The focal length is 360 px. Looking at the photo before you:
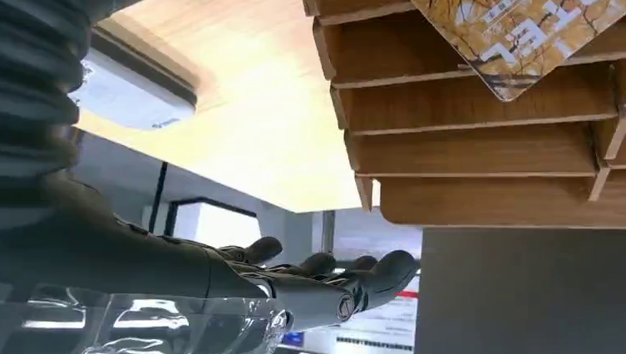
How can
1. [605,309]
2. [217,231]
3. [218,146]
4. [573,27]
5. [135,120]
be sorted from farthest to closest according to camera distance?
[217,231], [218,146], [135,120], [605,309], [573,27]

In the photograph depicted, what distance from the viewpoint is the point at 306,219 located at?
1.62 meters

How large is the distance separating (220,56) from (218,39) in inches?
0.76

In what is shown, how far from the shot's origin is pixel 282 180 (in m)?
0.56

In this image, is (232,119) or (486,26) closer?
(486,26)

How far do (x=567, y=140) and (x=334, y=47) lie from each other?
11.0cm

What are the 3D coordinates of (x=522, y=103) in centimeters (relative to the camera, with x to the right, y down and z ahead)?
(7.9, -2.8, 13.3)

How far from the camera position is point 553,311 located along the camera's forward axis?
0.23 meters

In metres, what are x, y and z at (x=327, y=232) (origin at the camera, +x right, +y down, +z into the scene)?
(0.083, 0.323, 2.102)

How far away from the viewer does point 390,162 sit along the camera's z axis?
6.85 inches

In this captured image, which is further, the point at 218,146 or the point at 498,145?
the point at 218,146

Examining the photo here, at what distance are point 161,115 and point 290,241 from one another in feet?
4.16

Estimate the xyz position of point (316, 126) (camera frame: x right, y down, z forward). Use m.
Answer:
(0.004, -0.054, 0.388)

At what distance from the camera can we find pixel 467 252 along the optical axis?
267mm

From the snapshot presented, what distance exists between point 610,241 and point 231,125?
343mm

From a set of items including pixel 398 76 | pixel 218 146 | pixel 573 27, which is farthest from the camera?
pixel 218 146

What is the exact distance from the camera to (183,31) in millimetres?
258

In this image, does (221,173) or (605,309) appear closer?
(605,309)

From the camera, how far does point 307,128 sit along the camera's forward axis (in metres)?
0.39

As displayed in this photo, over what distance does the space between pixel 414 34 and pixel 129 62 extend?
0.747 feet

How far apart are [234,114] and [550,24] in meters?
0.31

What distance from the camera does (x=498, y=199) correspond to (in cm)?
17.8

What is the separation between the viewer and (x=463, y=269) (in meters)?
0.26
